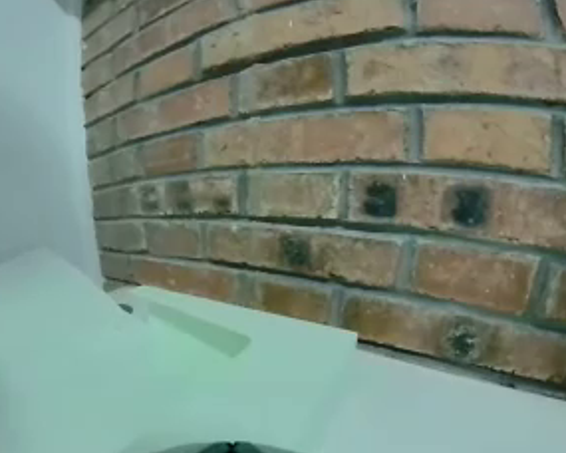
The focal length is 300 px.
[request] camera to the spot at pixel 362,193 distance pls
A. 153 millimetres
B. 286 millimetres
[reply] B
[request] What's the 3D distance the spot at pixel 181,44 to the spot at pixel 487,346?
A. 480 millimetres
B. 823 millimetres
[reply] A
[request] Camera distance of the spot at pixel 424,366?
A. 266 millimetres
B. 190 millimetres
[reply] A
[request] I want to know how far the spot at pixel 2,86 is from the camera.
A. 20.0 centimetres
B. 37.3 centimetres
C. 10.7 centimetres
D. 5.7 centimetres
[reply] B
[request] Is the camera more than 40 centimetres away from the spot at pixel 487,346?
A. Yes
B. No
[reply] B
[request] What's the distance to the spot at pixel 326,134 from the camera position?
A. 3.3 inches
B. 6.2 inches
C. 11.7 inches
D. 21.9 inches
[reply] C
